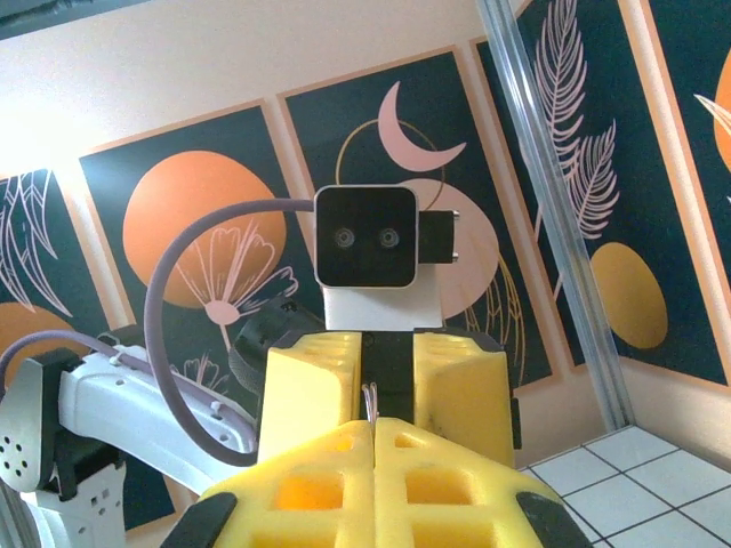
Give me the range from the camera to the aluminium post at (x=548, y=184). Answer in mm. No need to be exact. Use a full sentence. The aluminium post at (x=548, y=184) appears at a camera distance of 787 mm.
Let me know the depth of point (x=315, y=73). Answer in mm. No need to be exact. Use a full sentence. The depth of point (x=315, y=73) is 764 mm.
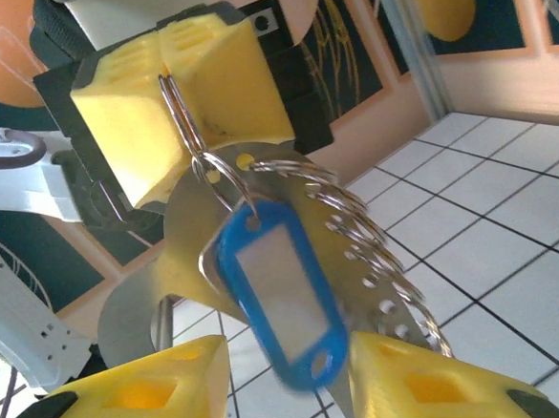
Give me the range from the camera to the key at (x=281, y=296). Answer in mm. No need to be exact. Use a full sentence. The key at (x=281, y=296) appears at a camera distance of 88 mm.
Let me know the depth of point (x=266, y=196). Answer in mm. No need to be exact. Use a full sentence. The depth of point (x=266, y=196) is 87 mm.
